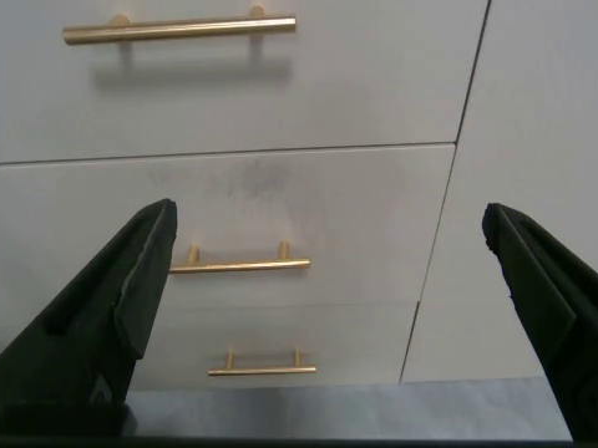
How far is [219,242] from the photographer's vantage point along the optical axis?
0.44m

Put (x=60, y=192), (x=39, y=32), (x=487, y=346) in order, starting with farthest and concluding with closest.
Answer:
(x=487, y=346), (x=60, y=192), (x=39, y=32)

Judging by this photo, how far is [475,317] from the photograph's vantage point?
564 mm

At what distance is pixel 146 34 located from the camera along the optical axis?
271 mm

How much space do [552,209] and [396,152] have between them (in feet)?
0.63

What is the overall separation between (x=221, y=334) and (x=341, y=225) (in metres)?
0.27

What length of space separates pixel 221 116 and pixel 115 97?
0.08 m

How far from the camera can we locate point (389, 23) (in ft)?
0.94

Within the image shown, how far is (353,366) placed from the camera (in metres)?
0.66

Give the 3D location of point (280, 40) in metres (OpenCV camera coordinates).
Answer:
(-0.013, -0.133, 0.293)

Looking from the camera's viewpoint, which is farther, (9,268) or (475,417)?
(475,417)

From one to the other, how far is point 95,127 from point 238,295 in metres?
0.26

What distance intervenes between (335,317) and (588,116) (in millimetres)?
363

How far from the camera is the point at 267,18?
0.885ft

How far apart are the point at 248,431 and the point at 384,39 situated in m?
0.65

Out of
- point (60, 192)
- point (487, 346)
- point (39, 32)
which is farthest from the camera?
point (487, 346)

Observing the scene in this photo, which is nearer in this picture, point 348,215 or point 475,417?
point 348,215

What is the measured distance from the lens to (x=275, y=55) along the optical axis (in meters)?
0.30

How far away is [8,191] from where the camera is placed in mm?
377

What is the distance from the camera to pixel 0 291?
0.50m

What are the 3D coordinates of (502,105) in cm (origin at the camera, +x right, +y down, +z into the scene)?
(17.2, -10.0, 33.9)

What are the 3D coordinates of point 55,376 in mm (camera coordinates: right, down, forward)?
(-40, 25, 67)

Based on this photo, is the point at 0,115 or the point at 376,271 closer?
the point at 0,115
